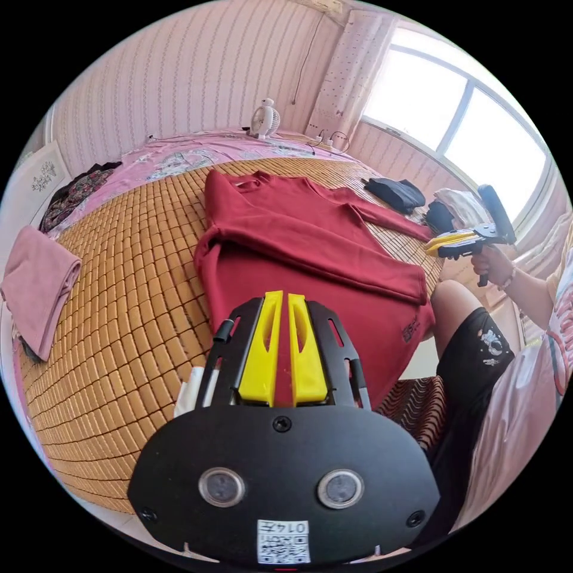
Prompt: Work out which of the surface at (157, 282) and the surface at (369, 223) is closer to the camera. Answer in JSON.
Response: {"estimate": "surface at (157, 282)"}

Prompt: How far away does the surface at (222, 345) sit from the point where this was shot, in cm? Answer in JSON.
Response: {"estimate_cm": 7.8}

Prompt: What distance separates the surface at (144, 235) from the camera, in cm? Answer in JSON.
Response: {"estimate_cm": 27.8}

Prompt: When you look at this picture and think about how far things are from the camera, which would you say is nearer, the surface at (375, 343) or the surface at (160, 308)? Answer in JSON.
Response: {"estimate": "surface at (160, 308)"}

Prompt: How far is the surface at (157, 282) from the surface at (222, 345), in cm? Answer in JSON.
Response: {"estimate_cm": 25.1}

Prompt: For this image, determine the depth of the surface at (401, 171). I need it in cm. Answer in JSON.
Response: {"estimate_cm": 114.4}

